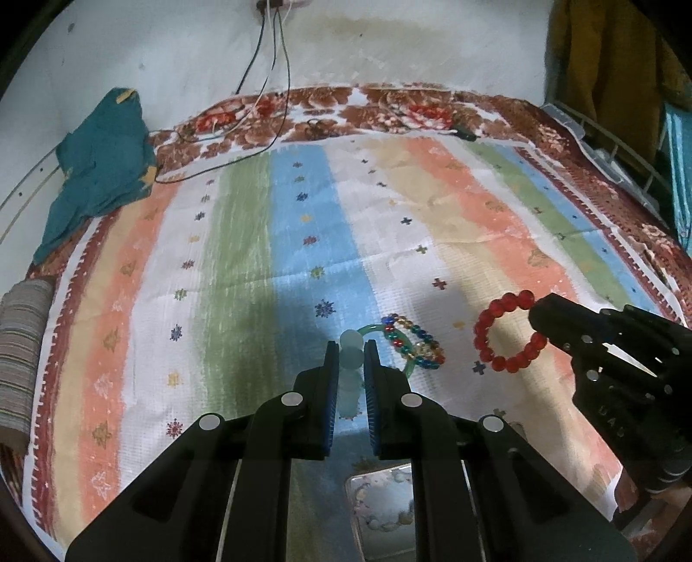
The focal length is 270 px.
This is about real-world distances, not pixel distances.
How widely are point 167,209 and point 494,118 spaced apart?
1017 millimetres

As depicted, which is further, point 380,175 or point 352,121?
point 352,121

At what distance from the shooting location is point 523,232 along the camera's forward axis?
38.4 cm

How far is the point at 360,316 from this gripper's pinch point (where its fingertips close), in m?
0.161

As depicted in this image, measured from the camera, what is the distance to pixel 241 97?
0.669 m

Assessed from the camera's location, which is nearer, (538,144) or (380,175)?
(380,175)

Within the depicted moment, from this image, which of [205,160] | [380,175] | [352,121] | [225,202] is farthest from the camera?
[352,121]

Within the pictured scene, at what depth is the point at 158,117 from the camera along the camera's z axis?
23.93 inches

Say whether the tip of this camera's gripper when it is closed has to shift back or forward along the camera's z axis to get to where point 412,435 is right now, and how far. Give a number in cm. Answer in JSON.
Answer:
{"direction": "back", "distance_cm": 6.6}

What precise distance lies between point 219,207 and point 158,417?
0.356m

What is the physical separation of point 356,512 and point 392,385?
179 millimetres

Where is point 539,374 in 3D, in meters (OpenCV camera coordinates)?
(0.217, 0.102, 0.237)

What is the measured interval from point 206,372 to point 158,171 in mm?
634

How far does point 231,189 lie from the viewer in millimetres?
452

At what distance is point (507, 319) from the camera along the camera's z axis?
285 mm

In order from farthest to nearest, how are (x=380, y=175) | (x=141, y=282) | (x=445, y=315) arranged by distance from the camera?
1. (x=380, y=175)
2. (x=141, y=282)
3. (x=445, y=315)

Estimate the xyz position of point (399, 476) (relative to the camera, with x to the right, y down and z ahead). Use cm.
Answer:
(4.3, 16.7, 18.6)

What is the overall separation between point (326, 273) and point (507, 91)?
117.3cm

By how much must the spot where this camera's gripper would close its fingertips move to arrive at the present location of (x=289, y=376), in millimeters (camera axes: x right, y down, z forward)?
(-61, 56, 118)

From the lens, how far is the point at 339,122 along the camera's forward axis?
2.090 feet

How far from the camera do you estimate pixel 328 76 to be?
2.255 feet

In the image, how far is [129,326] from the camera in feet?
0.883

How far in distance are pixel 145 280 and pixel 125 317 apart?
67 millimetres

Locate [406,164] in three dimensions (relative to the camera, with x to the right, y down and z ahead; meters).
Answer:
(0.118, -0.254, 0.509)

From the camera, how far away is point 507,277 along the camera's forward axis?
322mm

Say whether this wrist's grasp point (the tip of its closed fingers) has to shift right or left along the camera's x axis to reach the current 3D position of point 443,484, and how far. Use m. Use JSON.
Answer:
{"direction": "right", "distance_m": 0.020}

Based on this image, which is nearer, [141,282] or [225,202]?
[141,282]
